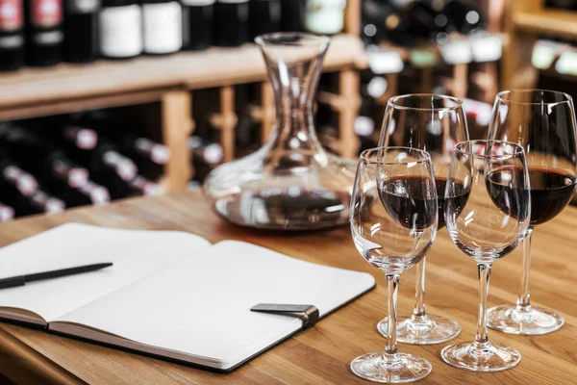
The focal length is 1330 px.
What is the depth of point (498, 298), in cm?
127.8
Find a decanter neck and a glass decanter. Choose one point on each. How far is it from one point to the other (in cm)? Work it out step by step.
Decanter neck: pixel (294, 89), depth ≈ 144.3 cm
Glass decanter: pixel (288, 152), depth ≈ 146.6 cm
Difference across the image ≈ 6.9 cm
Depth difference = 146.6 - 144.3 = 2.3 cm
Total distance = √(difference across the image² + depth difference²) = √(6.9² + 2.3²) = 7.3 cm
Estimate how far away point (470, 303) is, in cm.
126.6
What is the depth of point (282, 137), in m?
1.47
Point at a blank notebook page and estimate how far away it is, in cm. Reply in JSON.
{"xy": [220, 301], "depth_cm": 123.6}
